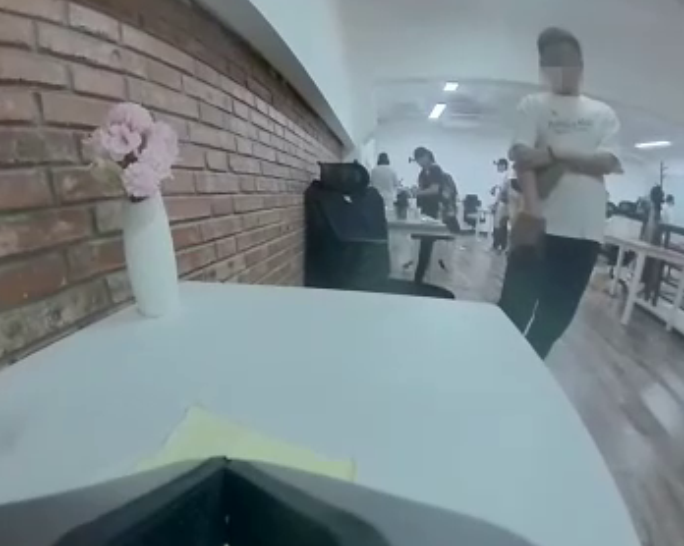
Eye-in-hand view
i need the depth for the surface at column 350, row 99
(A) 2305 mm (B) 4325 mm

A

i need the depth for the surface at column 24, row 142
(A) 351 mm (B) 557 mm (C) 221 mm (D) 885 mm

C

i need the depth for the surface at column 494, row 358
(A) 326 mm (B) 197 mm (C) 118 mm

A

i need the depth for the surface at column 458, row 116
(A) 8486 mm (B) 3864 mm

B

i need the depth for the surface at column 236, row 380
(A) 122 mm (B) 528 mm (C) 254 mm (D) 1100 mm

C

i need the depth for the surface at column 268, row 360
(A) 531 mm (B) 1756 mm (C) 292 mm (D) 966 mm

C

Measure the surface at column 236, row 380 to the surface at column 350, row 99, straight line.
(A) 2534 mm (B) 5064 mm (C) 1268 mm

A

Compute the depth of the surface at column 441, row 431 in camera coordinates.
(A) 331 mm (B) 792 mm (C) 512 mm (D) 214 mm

D

